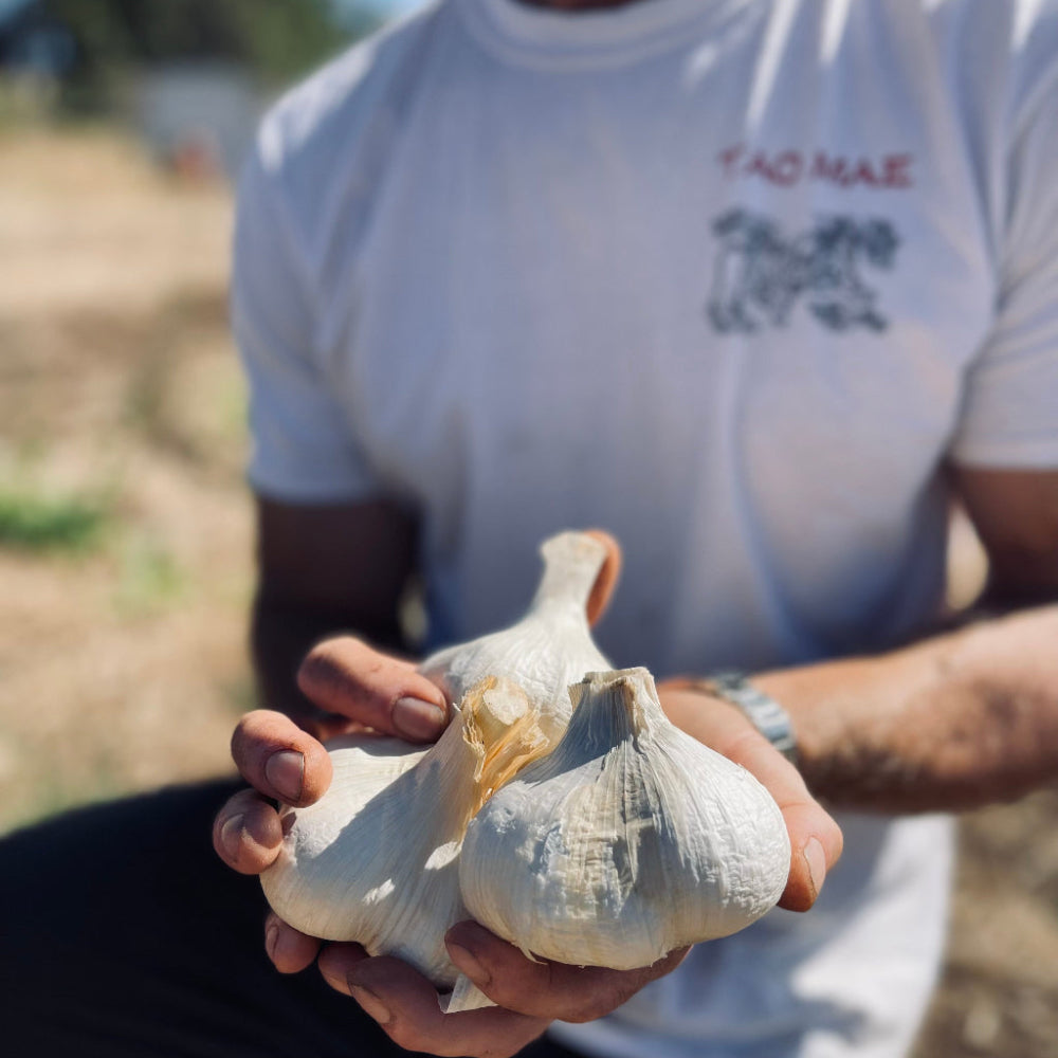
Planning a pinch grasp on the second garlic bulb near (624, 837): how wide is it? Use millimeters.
78 mm
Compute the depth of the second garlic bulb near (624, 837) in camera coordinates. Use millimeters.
410 mm
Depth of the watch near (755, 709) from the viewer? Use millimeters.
521 mm
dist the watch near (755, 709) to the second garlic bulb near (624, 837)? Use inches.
4.8 in
